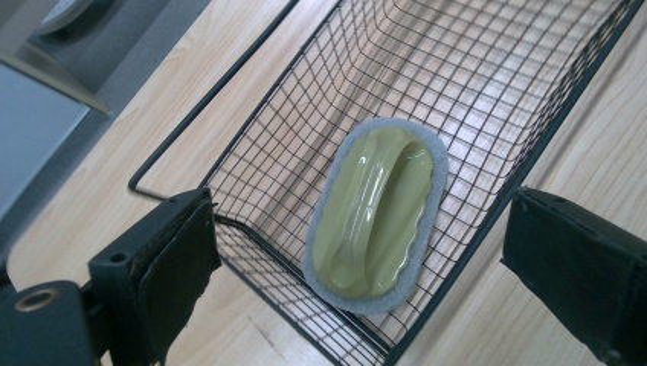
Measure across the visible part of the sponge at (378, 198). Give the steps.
Real size ≈ 13.5 cm
Endpoints: (347, 310), (401, 120)
Size in the image = √((401 − 347)² + (310 − 120)²) = 198 px
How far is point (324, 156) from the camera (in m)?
0.265
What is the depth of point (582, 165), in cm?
21.3
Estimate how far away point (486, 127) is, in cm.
23.7
